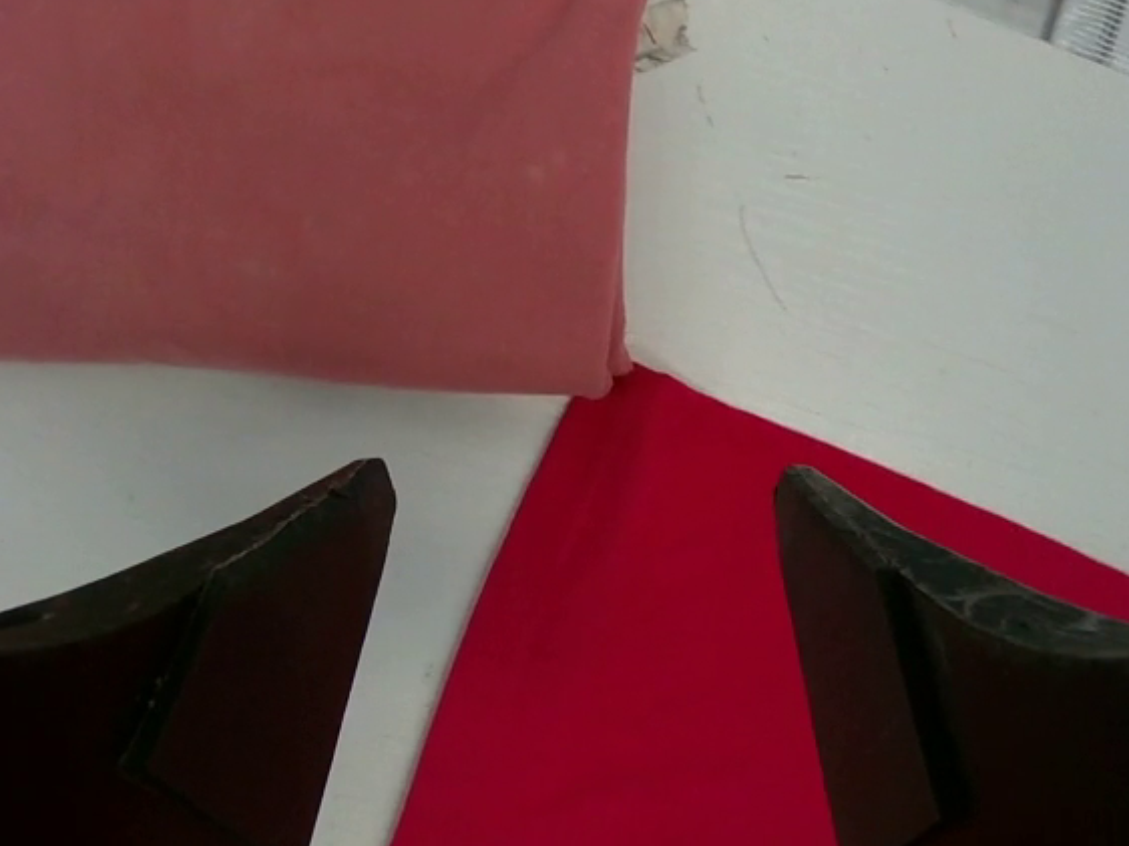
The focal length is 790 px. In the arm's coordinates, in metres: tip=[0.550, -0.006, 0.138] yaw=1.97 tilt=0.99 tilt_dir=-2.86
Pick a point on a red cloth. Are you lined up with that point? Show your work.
Red cloth: pixel (625, 722)
Where the gripper would land, going straight down: (534, 474)
Gap right in the picture ≈ 0.031 m
Gap up in the picture ≈ -0.083 m
Picture right, in the arm's axes = (cos(yaw), sin(yaw)) = (cos(1.97), sin(1.97)) = (-0.389, 0.921)
Picture up, in the arm's axes = (-sin(yaw), cos(yaw)) = (-0.921, -0.389)
Move = gap right × picture right + gap up × picture up = 0.031 × (-0.389, 0.921) + (-0.083) × (-0.921, -0.389) = (0.064, 0.061) m
Target = tip + move = (0.550, -0.006) + (0.064, 0.061) = (0.614, 0.055) m
Length of the move = √(0.064² + 0.061²) = 0.088 m
Lined up (within 0.02 m)? 0.088 ≥ 0.02, so no
